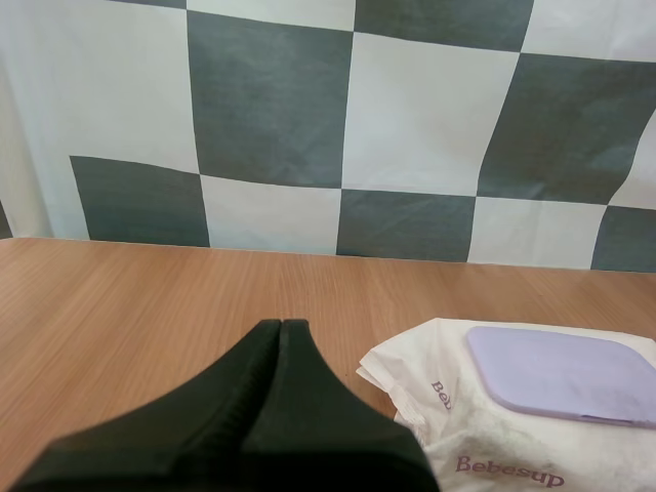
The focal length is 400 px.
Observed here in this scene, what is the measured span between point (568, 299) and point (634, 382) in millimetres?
220

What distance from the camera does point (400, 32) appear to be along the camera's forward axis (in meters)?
0.368

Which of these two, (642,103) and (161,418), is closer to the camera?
(161,418)

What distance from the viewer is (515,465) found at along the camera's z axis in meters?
0.188

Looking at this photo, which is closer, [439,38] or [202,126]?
[439,38]

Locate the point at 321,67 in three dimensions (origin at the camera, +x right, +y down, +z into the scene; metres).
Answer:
(-0.014, -0.174, 0.391)

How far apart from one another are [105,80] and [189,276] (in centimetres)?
20.9

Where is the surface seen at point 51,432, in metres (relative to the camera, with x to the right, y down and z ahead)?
(-0.179, 0.118, 0.248)

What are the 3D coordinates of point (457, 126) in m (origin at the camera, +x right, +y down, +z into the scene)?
(0.127, -0.122, 0.411)

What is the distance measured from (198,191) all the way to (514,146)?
345 millimetres

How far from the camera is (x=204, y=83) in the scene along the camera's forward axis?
0.387 meters

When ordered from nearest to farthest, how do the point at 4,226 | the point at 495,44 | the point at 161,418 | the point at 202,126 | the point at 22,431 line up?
the point at 161,418
the point at 22,431
the point at 495,44
the point at 202,126
the point at 4,226

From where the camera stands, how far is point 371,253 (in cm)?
46.7

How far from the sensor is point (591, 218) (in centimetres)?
46.2

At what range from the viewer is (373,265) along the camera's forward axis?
45.1 cm

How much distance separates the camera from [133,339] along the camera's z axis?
324mm

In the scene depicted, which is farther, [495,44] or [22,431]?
[495,44]

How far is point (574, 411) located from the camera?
0.196 metres

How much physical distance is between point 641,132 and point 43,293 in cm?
60.8

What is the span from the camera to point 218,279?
0.406m

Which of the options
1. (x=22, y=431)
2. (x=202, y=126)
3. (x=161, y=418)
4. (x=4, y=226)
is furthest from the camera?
(x=4, y=226)

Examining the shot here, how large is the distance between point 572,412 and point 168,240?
0.430m

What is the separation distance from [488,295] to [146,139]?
1.295 ft
